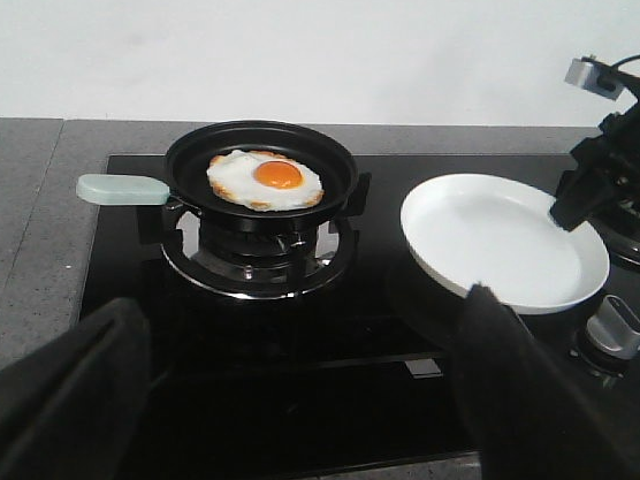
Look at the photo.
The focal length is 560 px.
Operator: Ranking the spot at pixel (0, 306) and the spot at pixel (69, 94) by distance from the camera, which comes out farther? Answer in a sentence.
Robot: I think the spot at pixel (69, 94).
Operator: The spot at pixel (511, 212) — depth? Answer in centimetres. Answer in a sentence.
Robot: It's 58.8 centimetres away.
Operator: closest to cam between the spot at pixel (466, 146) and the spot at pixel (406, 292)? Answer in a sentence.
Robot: It looks like the spot at pixel (406, 292) is nearer.
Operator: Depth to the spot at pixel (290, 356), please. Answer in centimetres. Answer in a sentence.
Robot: It's about 42.1 centimetres away.
